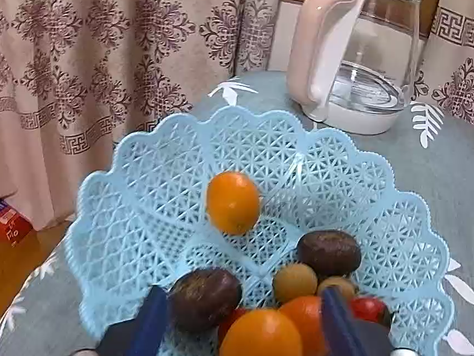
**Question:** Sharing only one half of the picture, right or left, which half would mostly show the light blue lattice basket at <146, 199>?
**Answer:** left

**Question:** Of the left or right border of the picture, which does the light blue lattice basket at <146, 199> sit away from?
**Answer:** right

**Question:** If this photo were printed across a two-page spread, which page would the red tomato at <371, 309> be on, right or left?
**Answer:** right

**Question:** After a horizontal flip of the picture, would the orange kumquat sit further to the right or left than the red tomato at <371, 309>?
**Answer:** right

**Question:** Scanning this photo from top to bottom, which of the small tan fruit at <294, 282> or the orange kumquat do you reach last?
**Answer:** the small tan fruit

